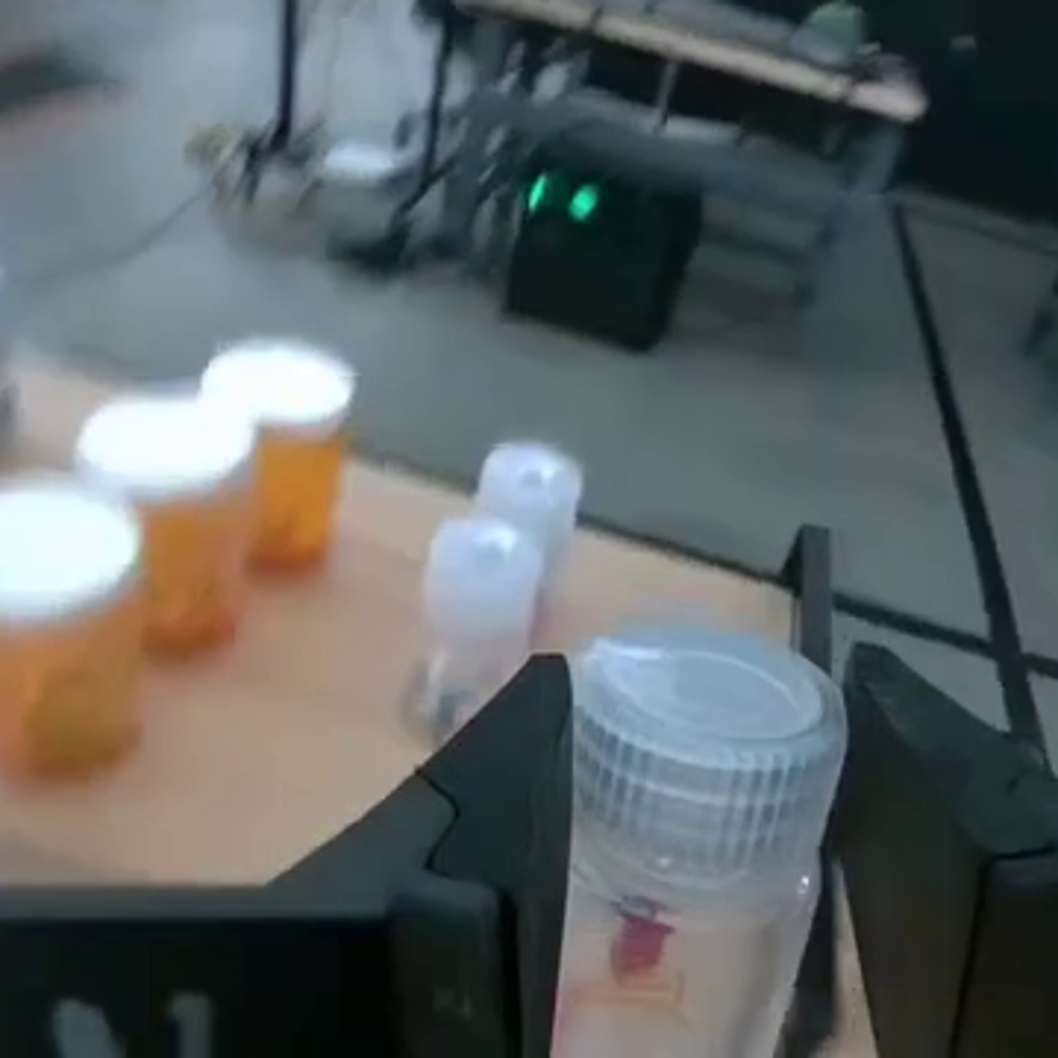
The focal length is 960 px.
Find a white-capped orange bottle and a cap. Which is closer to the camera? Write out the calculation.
White-capped orange bottle: pixel (166, 451), depth ~ 26.6 cm
Cap: pixel (706, 706), depth ~ 10.3 cm
Compare the depths: 10.3 < 26.6
Closer to the camera: cap
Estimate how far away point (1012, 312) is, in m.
3.17
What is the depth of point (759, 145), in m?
2.17
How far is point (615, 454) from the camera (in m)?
2.03
